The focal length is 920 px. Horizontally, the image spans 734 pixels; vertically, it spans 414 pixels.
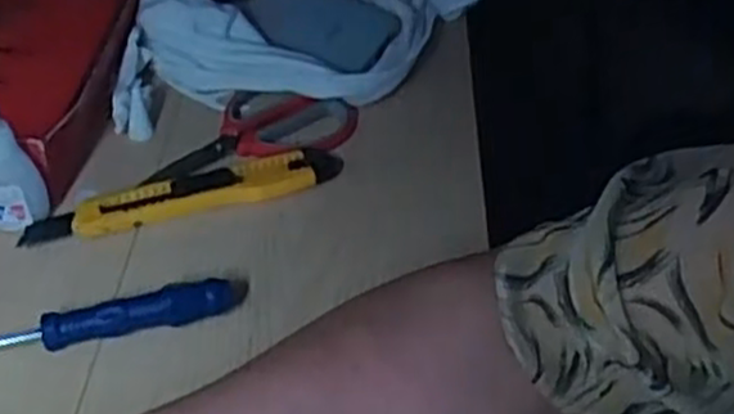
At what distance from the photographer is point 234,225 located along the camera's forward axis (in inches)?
20.02

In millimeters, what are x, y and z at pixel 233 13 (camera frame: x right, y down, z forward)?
(-88, -127, 602)

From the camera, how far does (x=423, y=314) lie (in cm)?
37.0

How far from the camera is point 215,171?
1.719 feet

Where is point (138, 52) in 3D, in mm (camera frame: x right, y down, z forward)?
(-147, -100, 593)

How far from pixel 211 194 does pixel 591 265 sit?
239 mm

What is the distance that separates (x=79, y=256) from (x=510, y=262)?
23.3 cm

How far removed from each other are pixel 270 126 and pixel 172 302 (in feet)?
0.541

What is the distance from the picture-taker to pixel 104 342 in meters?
0.446

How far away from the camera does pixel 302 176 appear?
54.0 cm

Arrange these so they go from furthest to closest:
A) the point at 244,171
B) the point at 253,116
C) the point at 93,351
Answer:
the point at 253,116, the point at 244,171, the point at 93,351

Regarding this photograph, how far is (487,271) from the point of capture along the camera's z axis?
39.5 cm

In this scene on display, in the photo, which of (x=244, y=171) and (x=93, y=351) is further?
(x=244, y=171)

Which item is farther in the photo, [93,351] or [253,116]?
[253,116]

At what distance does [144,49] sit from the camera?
0.599 meters

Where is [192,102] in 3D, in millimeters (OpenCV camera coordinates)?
(-113, -68, 596)

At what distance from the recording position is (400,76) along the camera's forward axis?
2.037ft

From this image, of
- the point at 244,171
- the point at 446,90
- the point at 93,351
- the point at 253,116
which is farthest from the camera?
the point at 446,90

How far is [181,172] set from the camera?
1.774 ft

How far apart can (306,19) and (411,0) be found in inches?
3.33

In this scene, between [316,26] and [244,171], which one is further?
[316,26]

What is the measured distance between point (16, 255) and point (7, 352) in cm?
6.5

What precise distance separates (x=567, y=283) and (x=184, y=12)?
342 millimetres
